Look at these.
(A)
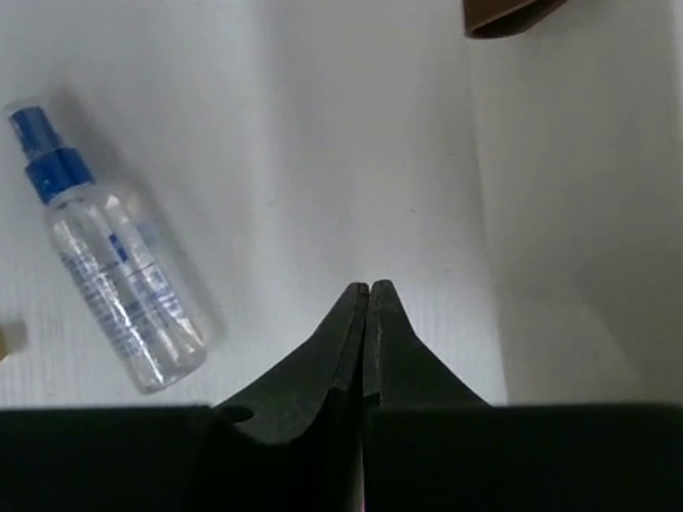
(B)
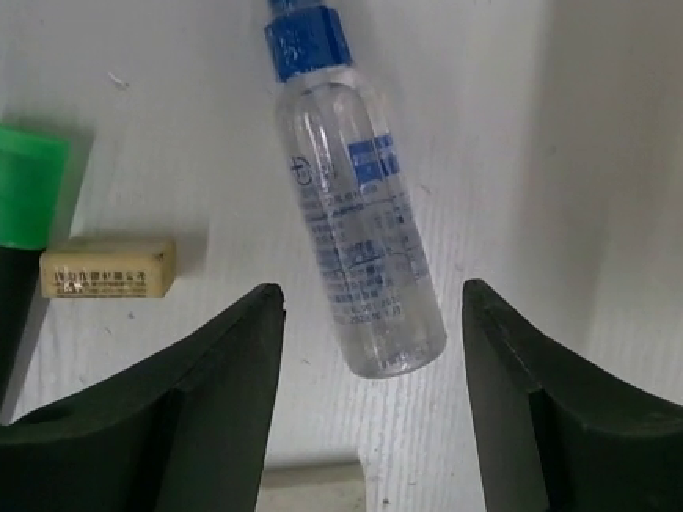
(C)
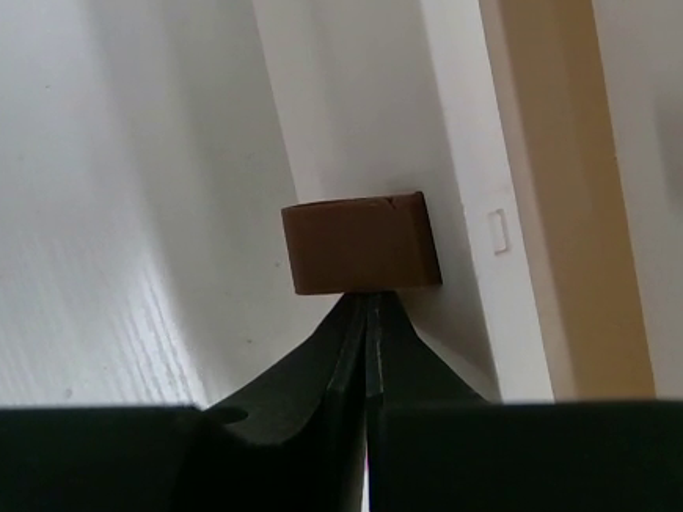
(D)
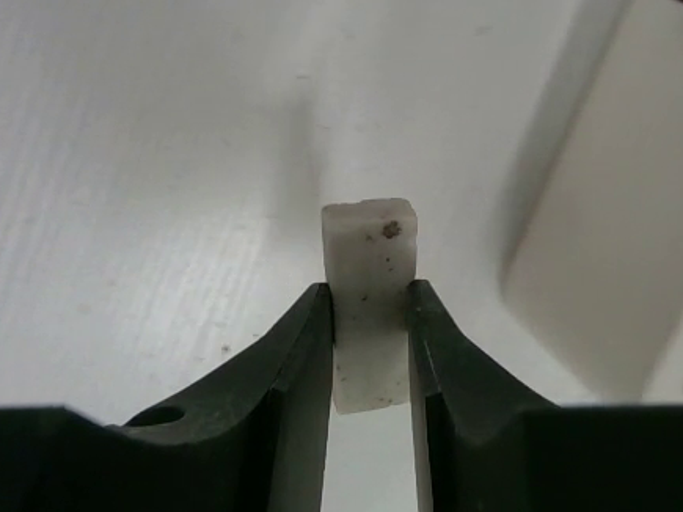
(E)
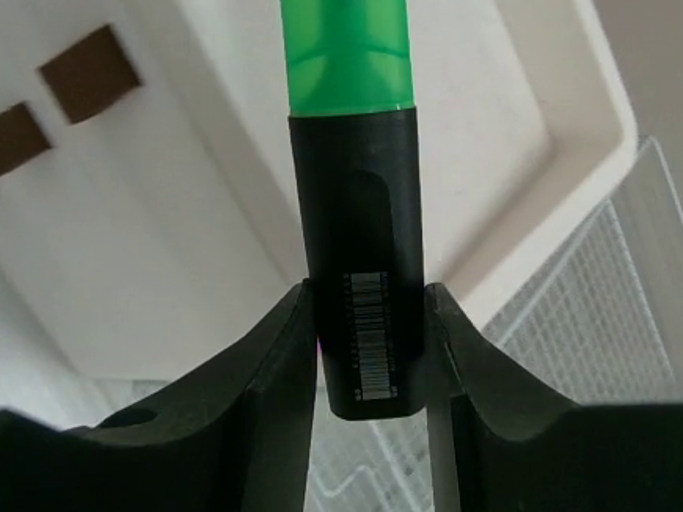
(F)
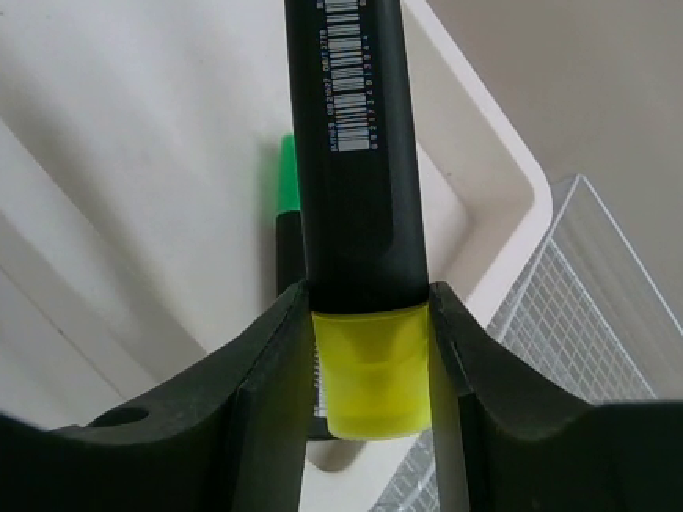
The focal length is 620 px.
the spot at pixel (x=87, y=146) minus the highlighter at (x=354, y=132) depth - 6.2cm.
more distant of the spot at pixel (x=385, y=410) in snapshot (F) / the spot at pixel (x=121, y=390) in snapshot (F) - The spot at pixel (x=121, y=390) in snapshot (F).
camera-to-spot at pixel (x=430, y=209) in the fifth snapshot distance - 23.8cm.
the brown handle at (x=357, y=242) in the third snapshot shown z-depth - 13.3cm.
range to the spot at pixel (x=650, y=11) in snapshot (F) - 36.3cm.
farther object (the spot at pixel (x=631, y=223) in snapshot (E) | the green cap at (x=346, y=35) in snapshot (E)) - The spot at pixel (x=631, y=223) in snapshot (E).
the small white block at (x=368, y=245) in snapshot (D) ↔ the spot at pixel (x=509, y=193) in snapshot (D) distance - 10.8cm.
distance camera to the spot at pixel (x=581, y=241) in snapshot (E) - 48.6cm.
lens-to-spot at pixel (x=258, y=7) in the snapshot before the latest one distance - 18.5cm.
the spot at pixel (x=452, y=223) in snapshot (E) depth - 24.7cm.
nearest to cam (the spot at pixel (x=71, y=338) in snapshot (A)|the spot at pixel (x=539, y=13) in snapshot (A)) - The spot at pixel (x=539, y=13) in snapshot (A).
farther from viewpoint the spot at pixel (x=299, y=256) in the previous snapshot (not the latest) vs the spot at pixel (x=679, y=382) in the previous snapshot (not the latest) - The spot at pixel (x=679, y=382) in the previous snapshot (not the latest).
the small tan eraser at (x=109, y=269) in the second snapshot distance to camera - 17.8cm.
